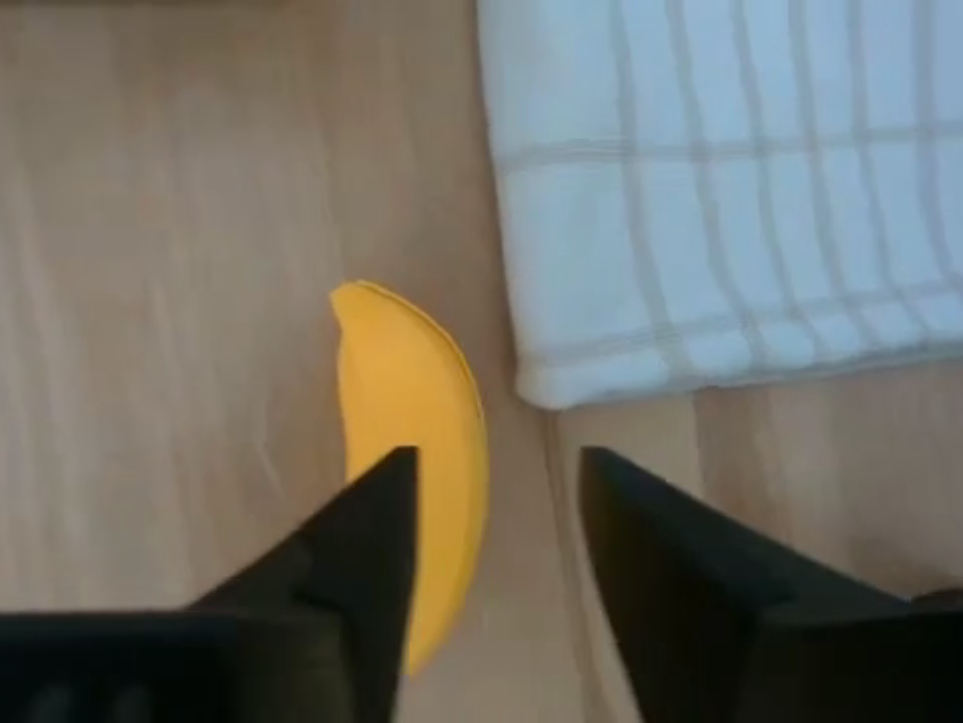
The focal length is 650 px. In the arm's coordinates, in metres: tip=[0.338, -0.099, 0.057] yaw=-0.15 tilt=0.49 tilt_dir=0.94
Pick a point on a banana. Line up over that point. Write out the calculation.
Banana: at (408, 388)
Spot straight below the gripper: (455, 468)
Error right in the picture ≈ -0.011 m
Error up in the picture ≈ 0.018 m
Picture right, in the arm's axes = (cos(yaw), sin(yaw)) = (cos(-0.15), sin(-0.15)) = (0.989, -0.149)
Picture up, in the arm's axes = (-sin(yaw), cos(yaw)) = (0.149, 0.989)
Move = error right · picture right + error up · picture up = -0.011 · (0.989, -0.149) + 0.018 · (0.149, 0.989) = (-0.008, 0.019) m
Target = tip + move = (0.338, -0.099) + (-0.008, 0.019) = (0.330, -0.080) m
Length of the move = √((-0.008)² + 0.019²) = 0.021 m
Already lined up (within 0.02 m)? 0.021 ≥ 0.02, so no
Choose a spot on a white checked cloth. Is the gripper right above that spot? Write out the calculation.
White checked cloth: at (787, 163)
Spot straight below the gripper: (455, 468)
Error right in the picture ≈ 0.098 m
Error up in the picture ≈ 0.082 m
Picture right, in the arm's axes = (cos(yaw), sin(yaw)) = (cos(-0.15), sin(-0.15)) = (0.989, -0.149)
Picture up, in the arm's axes = (-sin(yaw), cos(yaw)) = (0.149, 0.989)
Move = error right · picture right + error up · picture up = 0.098 · (0.989, -0.149) + 0.082 · (0.149, 0.989) = (0.109, 0.066) m
Target = tip + move = (0.338, -0.099) + (0.109, 0.066) = (0.447, -0.033) m
Length of the move = √(0.109² + 0.066²) = 0.127 m
Lined up (within 0.02 m)? 0.127 ≥ 0.02, so no
